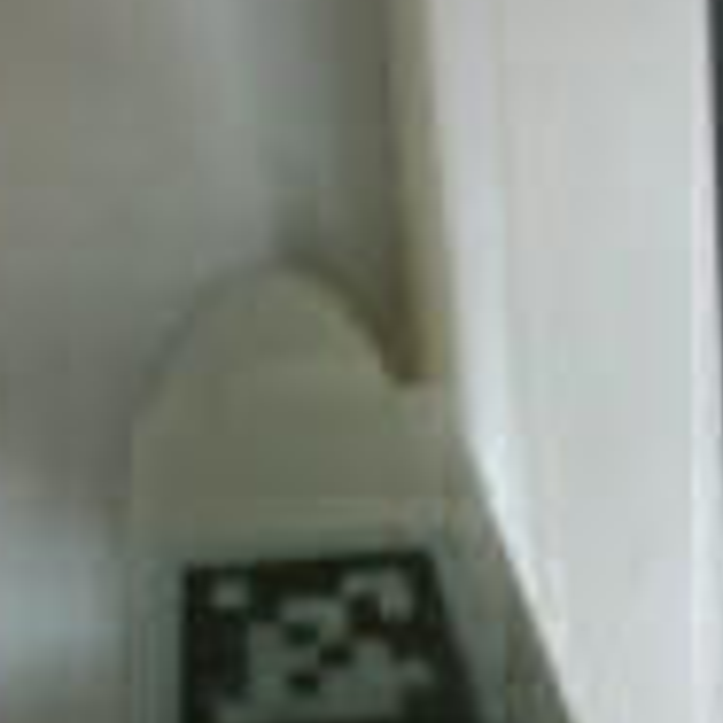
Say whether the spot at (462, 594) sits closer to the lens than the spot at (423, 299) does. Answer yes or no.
Yes.
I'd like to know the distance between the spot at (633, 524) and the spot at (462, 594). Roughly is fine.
5 cm.
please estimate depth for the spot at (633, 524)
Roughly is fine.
13 cm.
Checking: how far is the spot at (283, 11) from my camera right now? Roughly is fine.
14 cm.
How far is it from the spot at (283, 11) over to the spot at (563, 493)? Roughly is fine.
4 cm.
